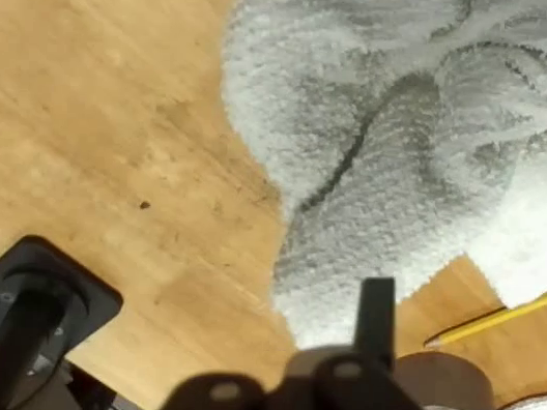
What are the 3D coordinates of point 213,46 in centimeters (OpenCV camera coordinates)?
(-3.0, -8.3, 40.9)

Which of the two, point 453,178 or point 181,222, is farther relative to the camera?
point 181,222

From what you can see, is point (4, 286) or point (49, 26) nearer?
point (49, 26)

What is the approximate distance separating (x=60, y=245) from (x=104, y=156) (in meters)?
0.079

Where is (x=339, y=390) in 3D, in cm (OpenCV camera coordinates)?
(1.0, 2.8, 11.5)

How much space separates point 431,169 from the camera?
24.1cm

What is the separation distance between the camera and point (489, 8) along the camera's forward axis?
0.225m

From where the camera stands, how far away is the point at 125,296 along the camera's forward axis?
525 millimetres

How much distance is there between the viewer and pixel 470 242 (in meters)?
0.245

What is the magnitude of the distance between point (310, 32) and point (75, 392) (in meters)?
1.018

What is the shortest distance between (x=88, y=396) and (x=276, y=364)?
2.304 ft

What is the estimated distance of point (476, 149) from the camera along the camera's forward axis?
0.236m

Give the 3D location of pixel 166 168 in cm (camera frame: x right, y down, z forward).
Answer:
(-6.0, -2.1, 46.0)

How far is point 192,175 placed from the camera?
1.508 feet

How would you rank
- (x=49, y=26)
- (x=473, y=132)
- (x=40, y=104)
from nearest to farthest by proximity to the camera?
(x=473, y=132), (x=49, y=26), (x=40, y=104)

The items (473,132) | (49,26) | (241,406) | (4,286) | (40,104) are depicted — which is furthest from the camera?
(4,286)

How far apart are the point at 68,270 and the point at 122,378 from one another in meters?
0.109

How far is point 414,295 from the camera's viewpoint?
1.593 ft

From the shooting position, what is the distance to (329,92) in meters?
0.253

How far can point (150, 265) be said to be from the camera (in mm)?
506

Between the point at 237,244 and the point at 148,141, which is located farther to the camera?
the point at 237,244

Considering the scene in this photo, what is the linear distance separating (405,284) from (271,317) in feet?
0.902
